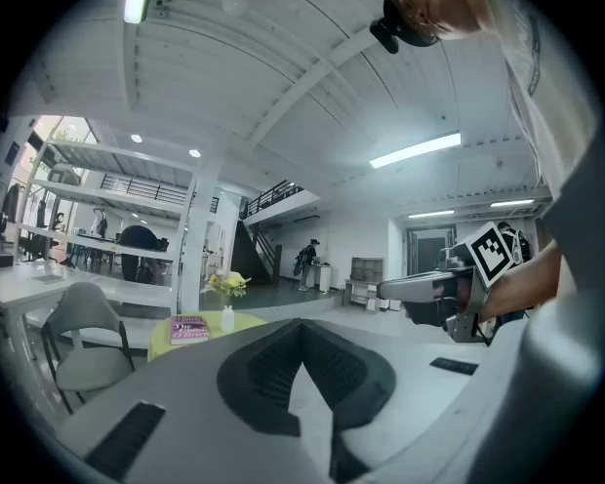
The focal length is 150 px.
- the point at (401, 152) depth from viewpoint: 143 cm.
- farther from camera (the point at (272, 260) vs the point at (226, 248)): The point at (272, 260).
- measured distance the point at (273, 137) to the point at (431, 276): 250 cm.
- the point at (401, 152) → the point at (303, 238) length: 416 cm.
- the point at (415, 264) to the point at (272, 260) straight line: 569 cm.
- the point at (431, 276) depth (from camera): 16 cm.
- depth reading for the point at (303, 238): 531 cm.
